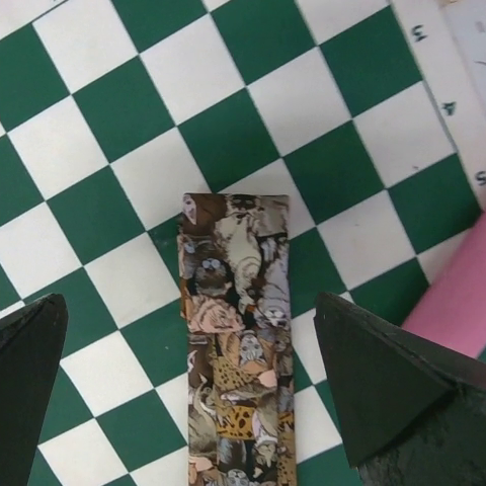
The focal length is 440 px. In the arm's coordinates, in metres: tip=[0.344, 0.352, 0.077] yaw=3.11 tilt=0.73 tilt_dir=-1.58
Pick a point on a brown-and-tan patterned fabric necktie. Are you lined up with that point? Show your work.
Brown-and-tan patterned fabric necktie: pixel (233, 230)
Where the gripper would land if it went straight down: (191, 281)
Error right in the picture ~ 0.017 m
Error up in the picture ~ 0.021 m
Picture right, in the arm's axes = (cos(yaw), sin(yaw)) = (cos(3.11), sin(3.11)) = (-1.000, 0.032)
Picture up, in the arm's axes = (-sin(yaw), cos(yaw)) = (-0.032, -1.000)
Move = error right * picture right + error up * picture up = 0.017 * (-1.000, 0.032) + 0.021 * (-0.032, -1.000) = (-0.018, -0.020) m
Target = tip + move = (0.344, 0.352) + (-0.018, -0.020) = (0.326, 0.332) m
Length of the move = sqrt((-0.018)**2 + (-0.020)**2) = 0.027 m
Lined up (within 0.02 m)? 0.027 >= 0.02, so no
